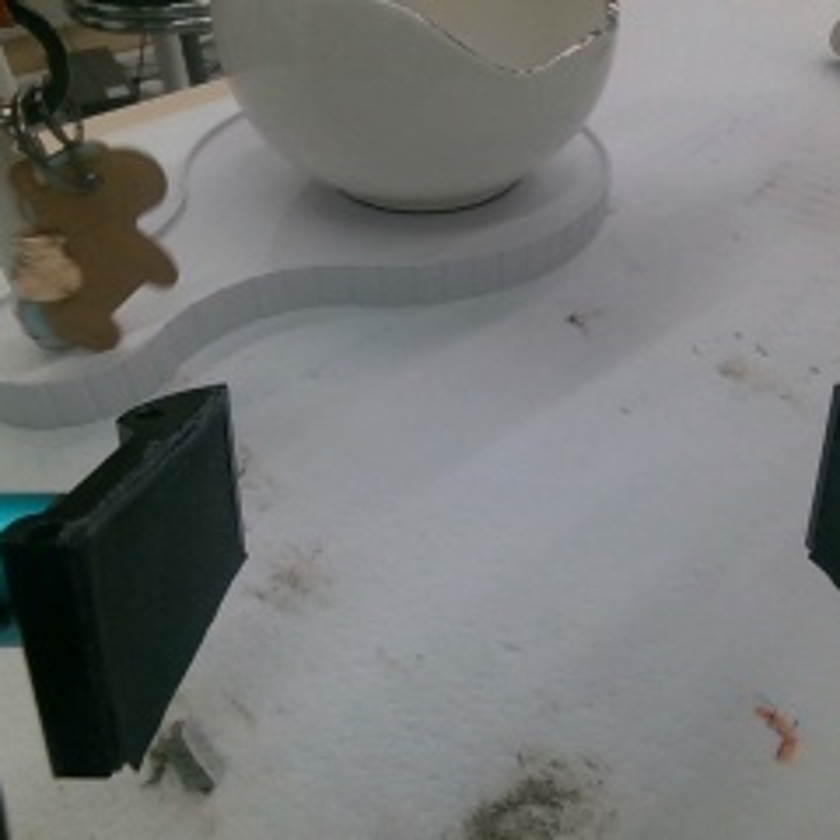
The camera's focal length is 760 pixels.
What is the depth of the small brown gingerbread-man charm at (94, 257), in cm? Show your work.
Actual size ≈ 5.3 cm
Edges: (91, 145), (98, 348)
Size in pixels = √((98 − 91)² + (348 − 145)²) = 203 px
Depth = focal length × actual size ÷ size in pixels = 760 × 5.3 ÷ 203 = 19.8 cm
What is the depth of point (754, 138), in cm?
35.5
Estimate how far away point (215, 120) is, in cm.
36.2
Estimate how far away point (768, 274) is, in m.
0.266
